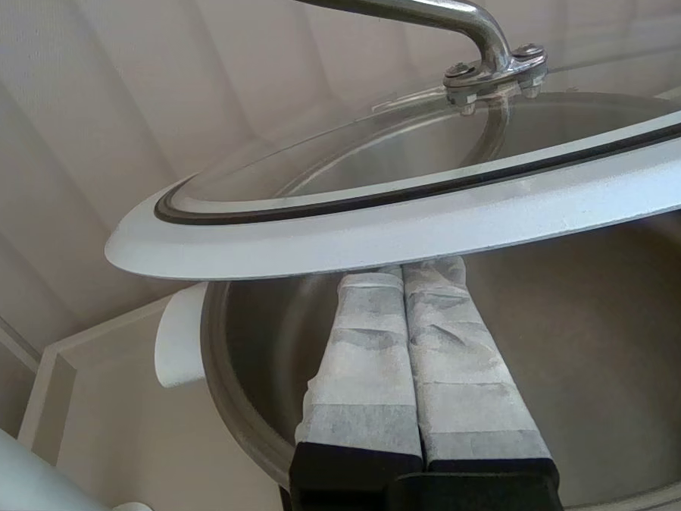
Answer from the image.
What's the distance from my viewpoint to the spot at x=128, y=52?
about 364 millimetres
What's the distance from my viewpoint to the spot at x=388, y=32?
about 407 millimetres
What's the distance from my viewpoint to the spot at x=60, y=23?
about 344 millimetres
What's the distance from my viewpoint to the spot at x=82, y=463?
about 389 millimetres
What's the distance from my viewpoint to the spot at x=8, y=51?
about 346 millimetres
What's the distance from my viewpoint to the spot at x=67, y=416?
about 434 millimetres
